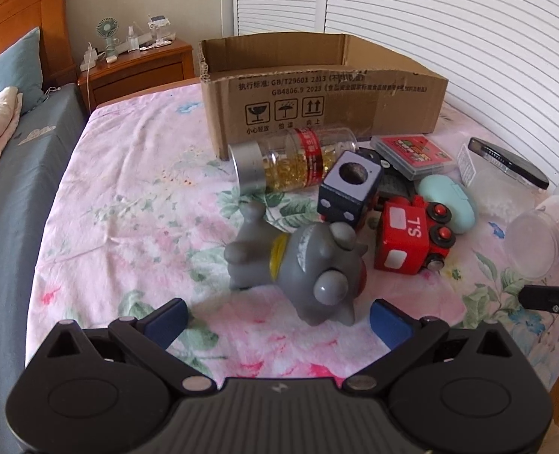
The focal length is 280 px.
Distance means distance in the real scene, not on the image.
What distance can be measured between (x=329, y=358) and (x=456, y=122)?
1.205ft

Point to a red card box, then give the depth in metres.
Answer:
(410,152), 0.228 metres

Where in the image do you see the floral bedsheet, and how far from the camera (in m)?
[132,216], 0.197 m

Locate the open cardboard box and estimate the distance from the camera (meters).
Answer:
(320, 103), 0.223 meters

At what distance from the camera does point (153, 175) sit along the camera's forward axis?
23.1 centimetres

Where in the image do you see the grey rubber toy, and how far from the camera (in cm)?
(305, 261), 12.7 cm

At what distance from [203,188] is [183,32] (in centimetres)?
141.7

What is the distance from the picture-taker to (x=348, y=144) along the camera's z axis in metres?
0.195

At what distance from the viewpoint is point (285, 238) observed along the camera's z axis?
14.1 centimetres

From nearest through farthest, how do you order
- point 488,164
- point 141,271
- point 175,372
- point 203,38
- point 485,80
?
point 175,372, point 141,271, point 488,164, point 485,80, point 203,38

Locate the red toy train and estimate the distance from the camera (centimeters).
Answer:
(410, 236), 15.1 centimeters

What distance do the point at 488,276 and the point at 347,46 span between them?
42.6 cm

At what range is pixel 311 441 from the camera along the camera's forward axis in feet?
0.134

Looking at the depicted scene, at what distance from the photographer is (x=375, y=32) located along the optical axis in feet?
1.815

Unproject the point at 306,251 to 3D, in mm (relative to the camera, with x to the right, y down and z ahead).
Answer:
(12, 11, 128)

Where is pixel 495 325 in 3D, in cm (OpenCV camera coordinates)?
(7.7, 3.4, 7.3)

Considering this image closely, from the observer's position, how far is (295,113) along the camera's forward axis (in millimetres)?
225

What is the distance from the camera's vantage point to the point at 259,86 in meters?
0.197

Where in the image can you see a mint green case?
(448,201)

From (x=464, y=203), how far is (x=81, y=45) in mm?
1479

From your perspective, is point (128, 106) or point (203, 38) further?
point (203, 38)

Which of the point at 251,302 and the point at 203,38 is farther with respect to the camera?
the point at 203,38

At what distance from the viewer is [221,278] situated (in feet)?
0.538
